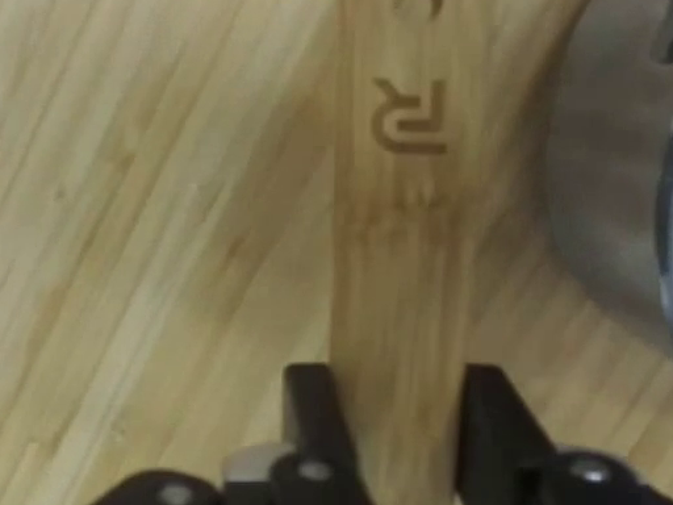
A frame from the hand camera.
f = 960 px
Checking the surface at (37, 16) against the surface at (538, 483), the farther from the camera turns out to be the surface at (37, 16).
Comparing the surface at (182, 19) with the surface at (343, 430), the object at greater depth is the surface at (182, 19).
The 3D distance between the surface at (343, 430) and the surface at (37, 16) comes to 9.9 cm.
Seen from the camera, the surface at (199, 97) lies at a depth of 19.6 cm.
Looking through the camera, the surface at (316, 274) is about 21.6 cm away.
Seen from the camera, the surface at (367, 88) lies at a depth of 15.4 cm.
